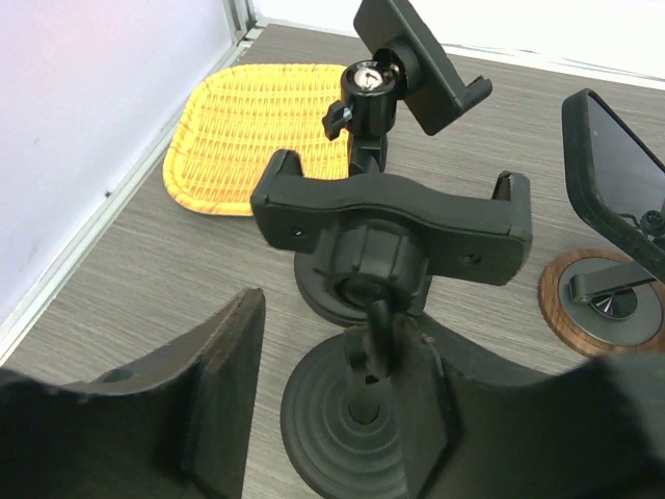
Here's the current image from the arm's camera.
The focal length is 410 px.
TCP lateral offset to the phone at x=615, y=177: 13 centimetres right
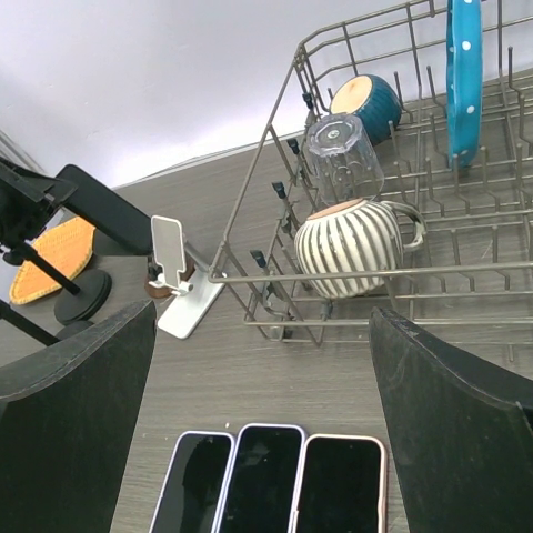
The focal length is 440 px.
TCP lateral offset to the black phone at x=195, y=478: 7 centimetres left
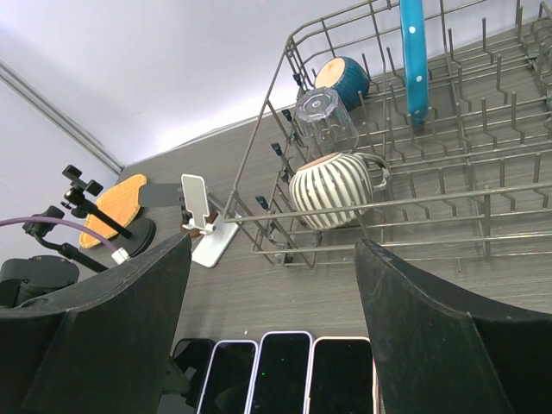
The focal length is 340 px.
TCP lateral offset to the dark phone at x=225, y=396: 6 centimetres left
